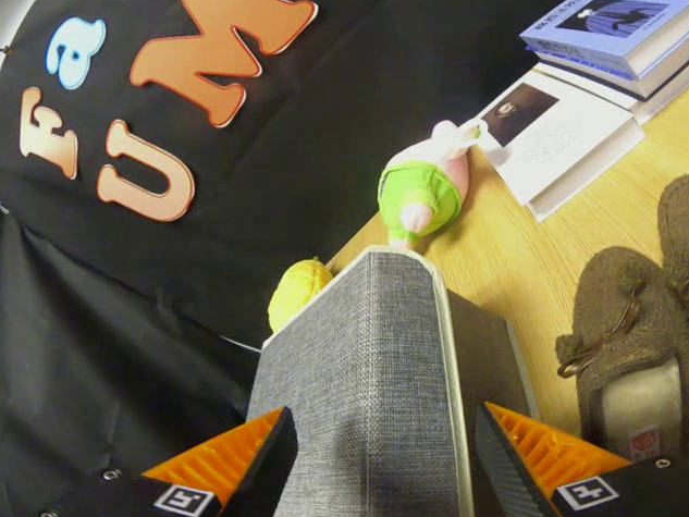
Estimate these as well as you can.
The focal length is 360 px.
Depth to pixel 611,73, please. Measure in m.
About 0.235 m.
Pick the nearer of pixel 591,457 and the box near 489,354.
The closer one is pixel 591,457.
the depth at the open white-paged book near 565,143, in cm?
Somewhere near 30.1 cm.
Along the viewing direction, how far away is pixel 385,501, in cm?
Around 11.9 cm.
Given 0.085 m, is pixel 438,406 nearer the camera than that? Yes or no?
no
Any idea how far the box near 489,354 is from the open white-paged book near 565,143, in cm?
About 26.0 cm apart.
